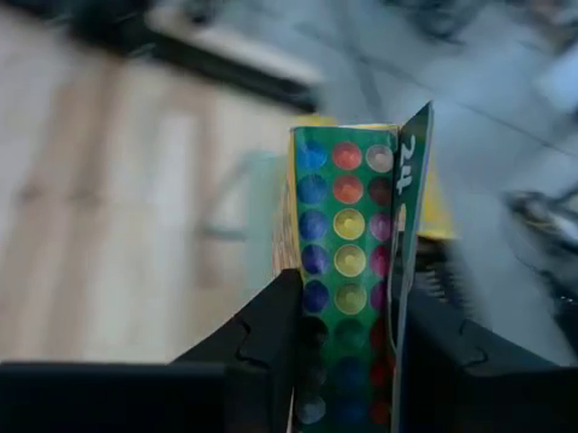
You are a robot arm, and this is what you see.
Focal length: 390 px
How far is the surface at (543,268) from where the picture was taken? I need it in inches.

The z-distance from the camera to the surface at (543,268) is 106.7 in.

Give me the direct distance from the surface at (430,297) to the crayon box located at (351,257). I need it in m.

The distance separating the surface at (430,297) and the crayon box located at (351,257) is roughly 0.020 m.

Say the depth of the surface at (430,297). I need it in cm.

The surface at (430,297) lies at roughly 8.4 cm from the camera.

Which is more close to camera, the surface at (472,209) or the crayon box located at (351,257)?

Of the crayon box located at (351,257) and the surface at (472,209), the one nearer the lens is the crayon box located at (351,257).

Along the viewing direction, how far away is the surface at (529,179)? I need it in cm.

The depth of the surface at (529,179) is 349.2 cm.

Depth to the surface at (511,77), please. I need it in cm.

Measured from the camera, the surface at (511,77) is 484.7 cm away.

